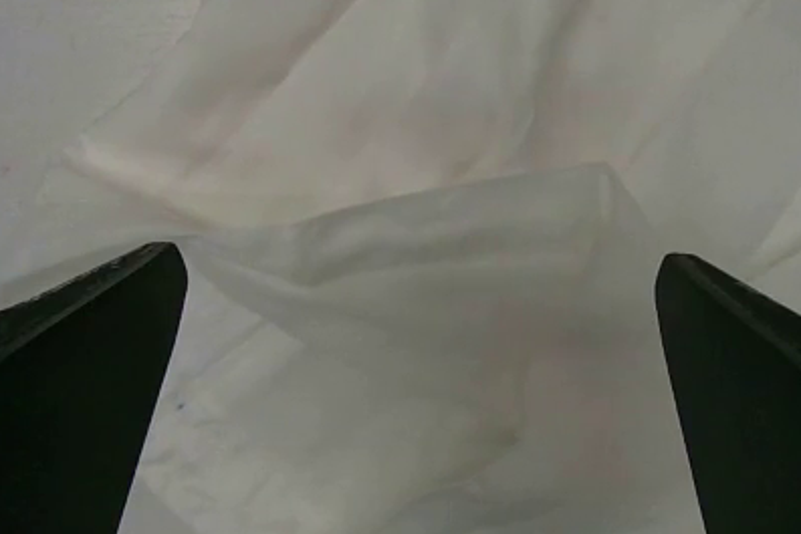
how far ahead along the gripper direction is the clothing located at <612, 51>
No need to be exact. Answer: The fingertips would come level with the clothing located at <612, 51> after a forward move of 0.15 metres.
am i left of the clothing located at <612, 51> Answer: yes
